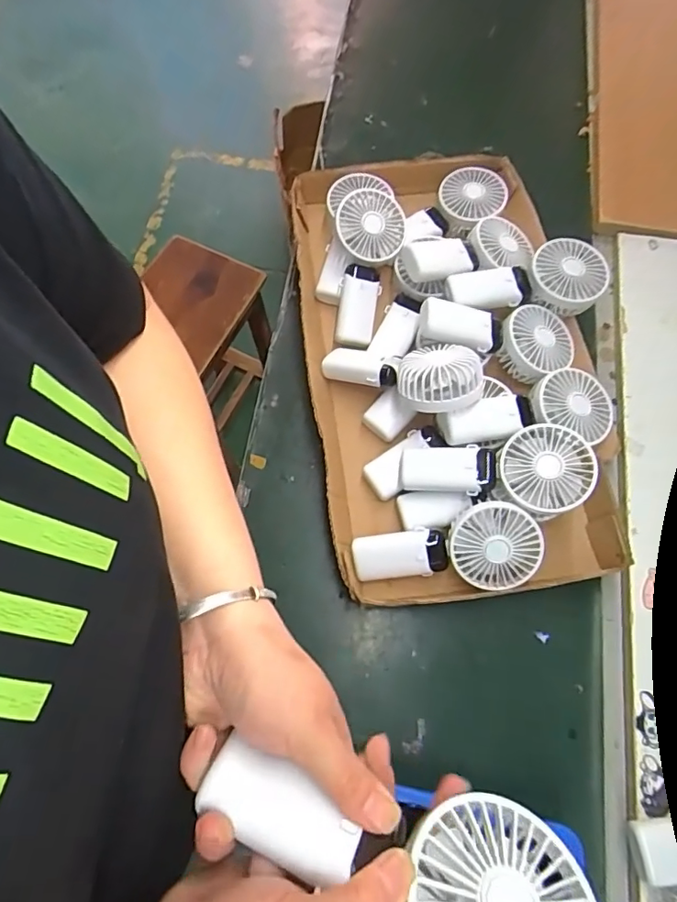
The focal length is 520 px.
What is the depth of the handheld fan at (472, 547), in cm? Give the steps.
Opposite edges: (352, 547), (544, 547)
Physical size ≈ 19.6 cm
Apparent size = 544 − 352 = 192 px
Depth = focal length × physical size ÷ apparent size = 520 × 19.6 ÷ 192 = 53.1 cm
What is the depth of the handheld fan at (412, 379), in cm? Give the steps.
Opposite edges: (323, 377), (483, 372)
Physical size ≈ 17.6 cm
Apparent size = √((483 − 323)² + (377 − 372)²) = 160 px
Depth = focal length × physical size ÷ apparent size = 520 × 17.6 ÷ 160 = 57.2 cm
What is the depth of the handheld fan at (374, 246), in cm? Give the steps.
Opposite edges: (364, 188), (364, 347)
Physical size ≈ 19.7 cm
Apparent size = 347 − 188 = 159 px
Depth = focal length × physical size ÷ apparent size = 520 × 19.7 ÷ 159 = 64.4 cm
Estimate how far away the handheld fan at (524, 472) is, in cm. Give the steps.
Opposite edges: (406, 451), (594, 489)
Physical size ≈ 19.7 cm
Apparent size = √((594 − 406)² + (489 − 451)²) = 192 px
Depth = focal length × physical size ÷ apparent size = 520 × 19.7 ÷ 192 = 53.4 cm
